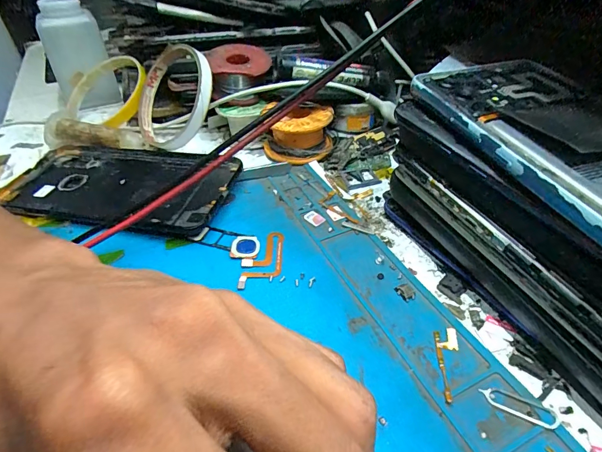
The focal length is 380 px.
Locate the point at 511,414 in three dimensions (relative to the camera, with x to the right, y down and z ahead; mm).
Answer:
(78, 70, 140)

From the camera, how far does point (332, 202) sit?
24.5 centimetres

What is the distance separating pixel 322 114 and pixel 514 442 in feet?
0.725

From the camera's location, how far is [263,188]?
262 millimetres

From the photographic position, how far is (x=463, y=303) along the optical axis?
18.2cm

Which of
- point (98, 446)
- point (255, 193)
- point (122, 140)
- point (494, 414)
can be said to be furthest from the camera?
point (122, 140)

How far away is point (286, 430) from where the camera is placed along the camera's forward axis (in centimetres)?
7.8

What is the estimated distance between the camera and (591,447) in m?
0.132

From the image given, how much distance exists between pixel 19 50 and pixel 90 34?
1.203m

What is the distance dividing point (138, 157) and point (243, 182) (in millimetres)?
89

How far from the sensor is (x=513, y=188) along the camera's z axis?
0.142 m

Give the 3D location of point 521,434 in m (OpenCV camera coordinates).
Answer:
(0.079, 0.074, 0.135)

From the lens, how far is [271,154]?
294 mm

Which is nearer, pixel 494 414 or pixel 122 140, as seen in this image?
pixel 494 414

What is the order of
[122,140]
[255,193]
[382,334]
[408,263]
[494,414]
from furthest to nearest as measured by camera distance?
[122,140], [255,193], [408,263], [382,334], [494,414]

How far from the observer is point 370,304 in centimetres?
18.2

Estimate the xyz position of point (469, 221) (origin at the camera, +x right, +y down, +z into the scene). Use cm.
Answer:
(7.4, -0.2, 16.6)

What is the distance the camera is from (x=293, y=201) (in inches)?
9.82

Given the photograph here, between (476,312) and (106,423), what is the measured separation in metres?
0.163

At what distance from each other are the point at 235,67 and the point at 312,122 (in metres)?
0.085

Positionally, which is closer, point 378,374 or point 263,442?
point 263,442

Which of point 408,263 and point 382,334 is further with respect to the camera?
point 408,263

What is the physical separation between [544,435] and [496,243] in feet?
0.231
